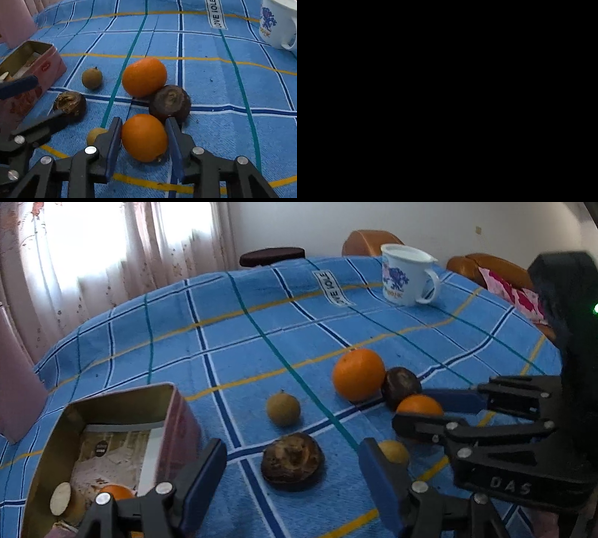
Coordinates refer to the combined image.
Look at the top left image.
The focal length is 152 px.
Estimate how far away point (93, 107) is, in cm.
16.6
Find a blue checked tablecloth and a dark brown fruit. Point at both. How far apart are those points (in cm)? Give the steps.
Blue checked tablecloth: pixel (215, 85), depth ≈ 15.8 cm
Dark brown fruit: pixel (169, 103), depth ≈ 13.0 cm
Offset across the image ≈ 6.1 cm
Depth offset = 15.8 − 13.0 = 2.8 cm
Total distance = √(offset across the image² + depth offset²) = √(6.1² + 2.8²) = 6.7 cm
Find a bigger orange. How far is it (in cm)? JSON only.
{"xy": [144, 77], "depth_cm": 14.0}
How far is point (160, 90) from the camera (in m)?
0.14
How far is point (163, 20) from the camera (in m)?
0.29
